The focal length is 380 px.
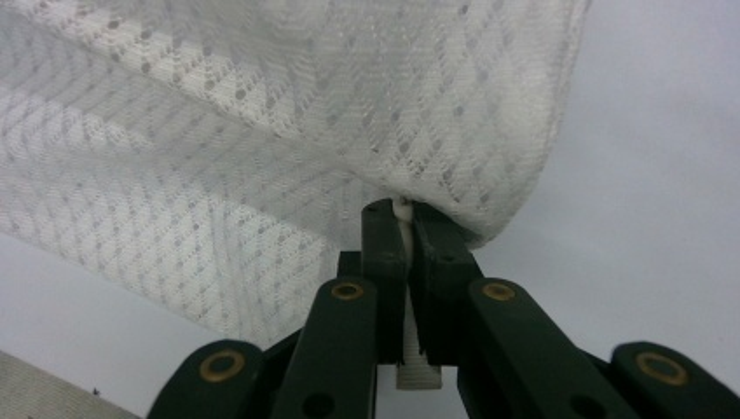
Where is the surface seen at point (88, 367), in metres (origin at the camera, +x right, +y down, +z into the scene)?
(-0.092, 0.052, 0.124)

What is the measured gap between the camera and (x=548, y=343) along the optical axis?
0.056m

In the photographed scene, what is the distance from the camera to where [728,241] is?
128 mm

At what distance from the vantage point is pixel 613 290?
12.6 cm

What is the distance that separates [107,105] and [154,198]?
33mm

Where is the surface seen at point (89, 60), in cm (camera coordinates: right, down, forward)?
(-8.7, -4.7, 11.8)

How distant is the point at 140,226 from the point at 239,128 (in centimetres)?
5.2

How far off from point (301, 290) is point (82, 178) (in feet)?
0.251

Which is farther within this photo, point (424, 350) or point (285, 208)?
point (285, 208)

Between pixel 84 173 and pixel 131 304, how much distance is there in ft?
0.147

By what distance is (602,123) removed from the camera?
12.8cm

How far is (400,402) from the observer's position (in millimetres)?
109

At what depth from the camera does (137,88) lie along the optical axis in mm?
117

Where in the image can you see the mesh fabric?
[288, 112]

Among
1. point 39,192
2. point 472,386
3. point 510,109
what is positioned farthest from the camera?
point 39,192

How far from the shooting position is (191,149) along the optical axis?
0.115 m

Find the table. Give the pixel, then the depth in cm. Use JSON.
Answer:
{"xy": [644, 217], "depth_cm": 12.7}

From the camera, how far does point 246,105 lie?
0.108 m

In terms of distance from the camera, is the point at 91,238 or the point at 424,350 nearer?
the point at 424,350
